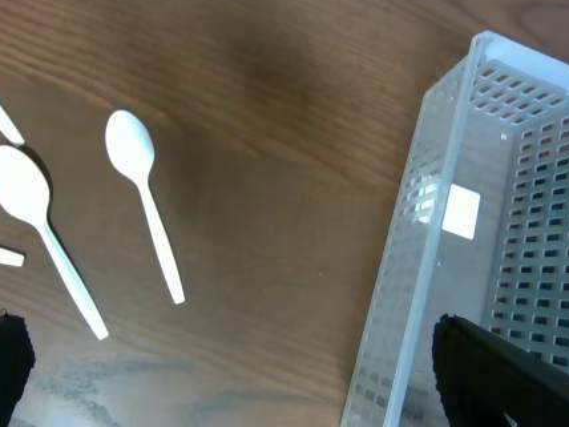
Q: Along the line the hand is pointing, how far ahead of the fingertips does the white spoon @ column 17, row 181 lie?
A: About 23.7 cm, forward only.
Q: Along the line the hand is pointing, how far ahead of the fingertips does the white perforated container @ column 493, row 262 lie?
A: About 25.2 cm, forward only.
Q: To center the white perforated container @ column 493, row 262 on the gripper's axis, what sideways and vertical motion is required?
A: Move 24.5 cm right and 16.1 cm down.
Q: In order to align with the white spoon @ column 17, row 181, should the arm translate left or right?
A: From what I can see, left.
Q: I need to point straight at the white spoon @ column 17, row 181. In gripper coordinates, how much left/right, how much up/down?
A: It's 16.5 cm left and 7.3 cm down.
